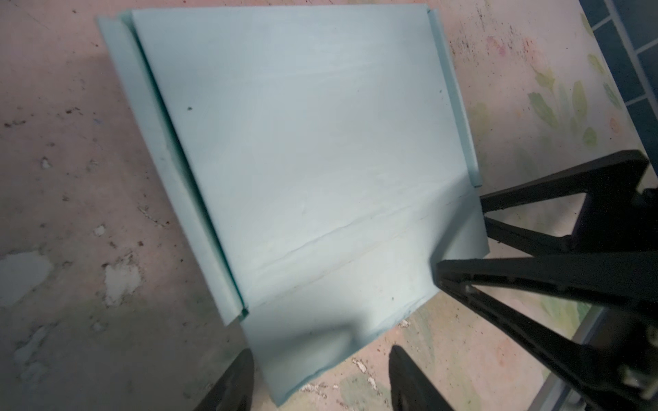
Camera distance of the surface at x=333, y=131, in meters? approximately 0.105m
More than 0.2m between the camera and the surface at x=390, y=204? no
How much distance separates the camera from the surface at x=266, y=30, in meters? approximately 0.098m
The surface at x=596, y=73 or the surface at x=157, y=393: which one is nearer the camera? the surface at x=157, y=393
